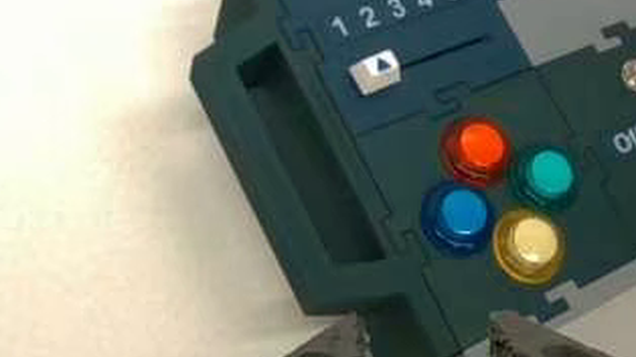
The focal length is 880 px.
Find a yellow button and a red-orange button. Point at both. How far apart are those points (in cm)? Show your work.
Yellow button: at (525, 240), depth ≈ 36.9 cm
Red-orange button: at (477, 149), depth ≈ 37.8 cm
Offset across the image ≈ 4.3 cm
Depth offset = 37.8 − 36.9 = 0.9 cm
Distance = √(offset across the image² + depth offset²) = √(4.3² + 0.9²) = 4.4 cm
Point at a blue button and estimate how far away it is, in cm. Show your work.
Position in the image: (452, 209)
Edge pixels: (422, 210), (489, 227)
Size in pixels = √((489 − 422)² + (227 − 210)²) = 69 px
Real size ≈ 2.9 cm
Distance from the camera = focal length × real size ÷ size in pixels = 880 × 2.9 ÷ 69 = 37.0 cm
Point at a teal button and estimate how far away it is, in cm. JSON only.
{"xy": [547, 173], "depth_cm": 38.3}
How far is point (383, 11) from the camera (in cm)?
39.8
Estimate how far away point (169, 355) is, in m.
0.407
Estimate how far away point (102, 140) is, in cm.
43.1
